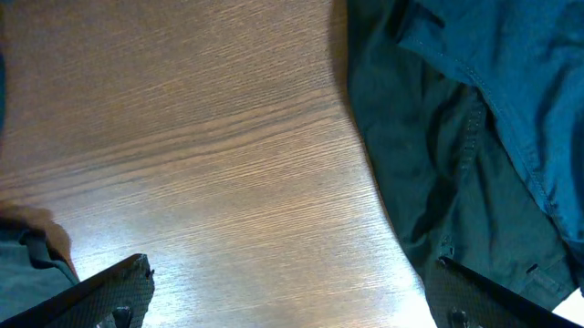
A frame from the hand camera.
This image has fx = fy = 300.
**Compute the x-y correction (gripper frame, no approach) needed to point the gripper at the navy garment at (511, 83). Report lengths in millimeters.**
Move the gripper 147 mm to the right and 38 mm up.

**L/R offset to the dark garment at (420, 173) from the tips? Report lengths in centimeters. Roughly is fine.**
That's 10 cm to the right.

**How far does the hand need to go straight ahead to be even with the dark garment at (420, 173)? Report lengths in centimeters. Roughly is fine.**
Around 14 cm to go.

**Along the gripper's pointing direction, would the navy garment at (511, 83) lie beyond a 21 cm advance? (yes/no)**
No

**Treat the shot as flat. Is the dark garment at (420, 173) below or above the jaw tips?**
In the shot, the dark garment at (420, 173) is above the jaw tips.

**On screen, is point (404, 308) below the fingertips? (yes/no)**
Yes.

